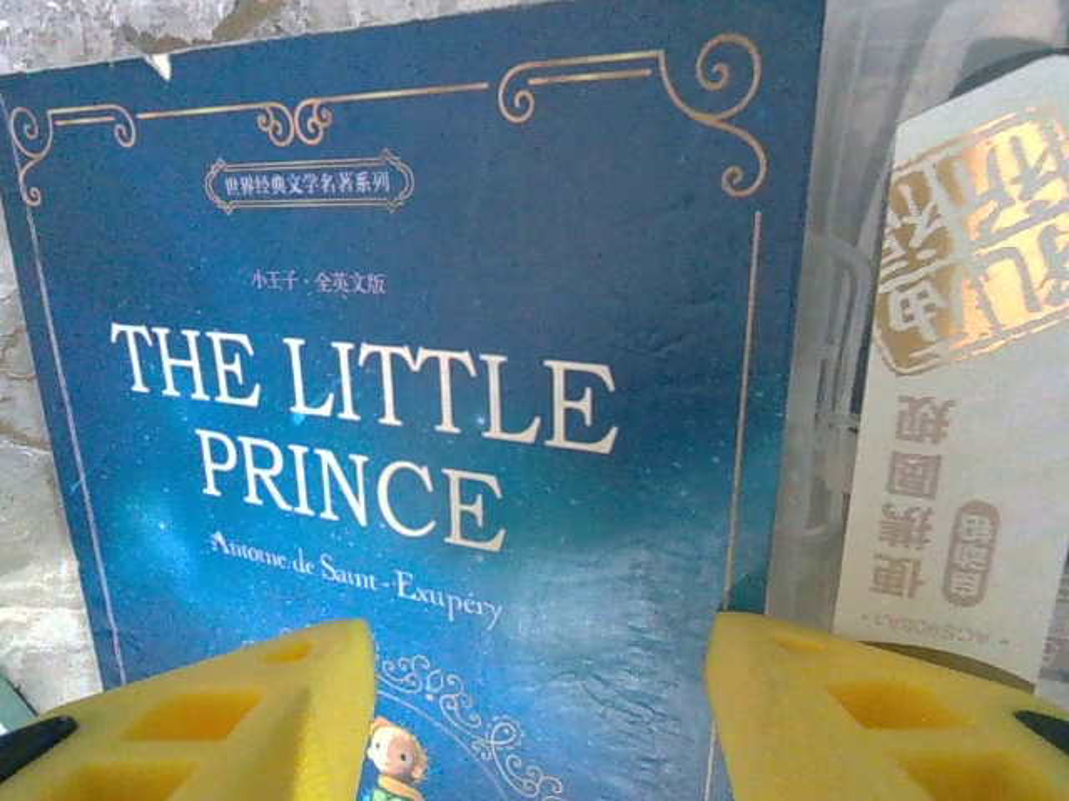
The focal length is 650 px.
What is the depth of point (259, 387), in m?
0.114
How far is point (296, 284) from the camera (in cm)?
10.6
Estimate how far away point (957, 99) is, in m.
0.073
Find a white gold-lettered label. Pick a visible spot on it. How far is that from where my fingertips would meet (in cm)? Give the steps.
Where the fingertips would meet: at (544, 648), depth ≈ 9.3 cm
White gold-lettered label: at (969, 416), depth ≈ 7.9 cm
Ahead = object depth − fingertip depth = 7.9 − 9.3 = -1.4 cm
Right of the fingertips ≈ 5.2 cm
Down from the fingertips ≈ -3.4 cm
Distance = √(ahead² + right² + down²) = √((-1.4)² + 5.2² + (-3.4)²) = 6.4 cm
